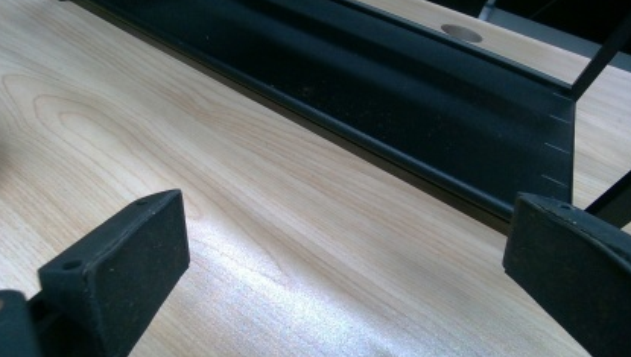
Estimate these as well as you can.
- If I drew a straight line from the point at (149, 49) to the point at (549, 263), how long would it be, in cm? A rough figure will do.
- around 26 cm
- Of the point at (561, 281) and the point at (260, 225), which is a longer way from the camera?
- the point at (260, 225)
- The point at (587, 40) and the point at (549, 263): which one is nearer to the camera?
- the point at (549, 263)
